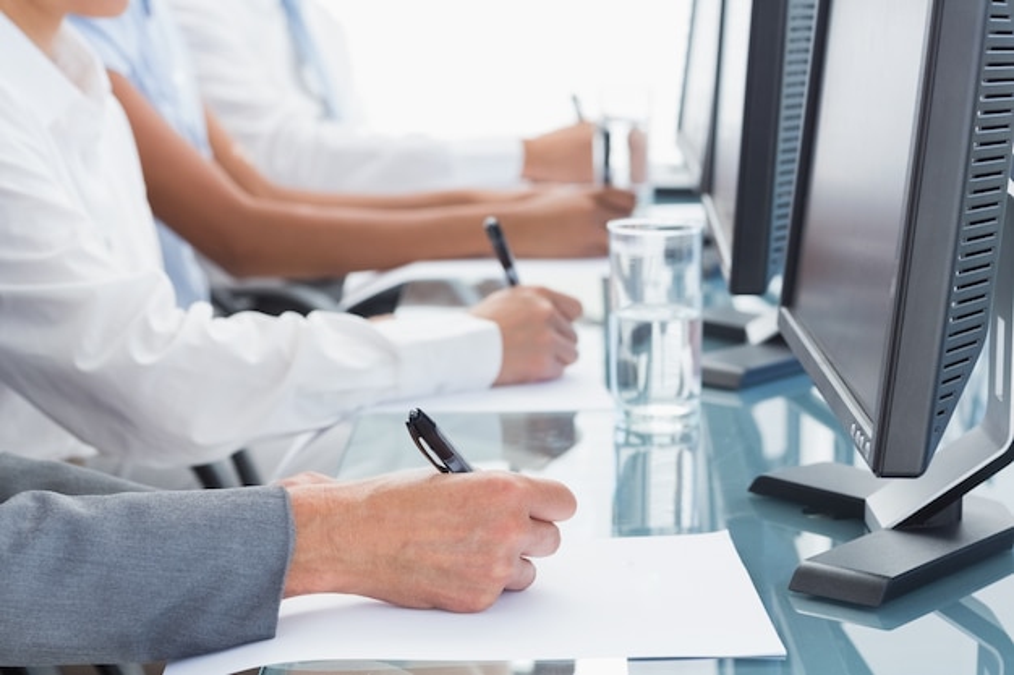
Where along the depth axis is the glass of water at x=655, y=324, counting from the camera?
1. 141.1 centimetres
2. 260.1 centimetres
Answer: 1. 141.1 centimetres
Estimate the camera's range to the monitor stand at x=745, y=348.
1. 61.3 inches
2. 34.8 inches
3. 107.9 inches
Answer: 1. 61.3 inches
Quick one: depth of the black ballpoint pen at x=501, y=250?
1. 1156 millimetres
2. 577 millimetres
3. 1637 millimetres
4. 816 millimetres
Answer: 3. 1637 millimetres
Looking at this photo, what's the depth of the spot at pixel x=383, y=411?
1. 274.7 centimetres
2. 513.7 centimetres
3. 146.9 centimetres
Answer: 3. 146.9 centimetres
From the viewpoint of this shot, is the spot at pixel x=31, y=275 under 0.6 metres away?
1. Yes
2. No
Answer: 2. No
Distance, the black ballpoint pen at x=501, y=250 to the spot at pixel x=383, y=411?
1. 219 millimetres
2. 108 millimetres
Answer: 1. 219 millimetres
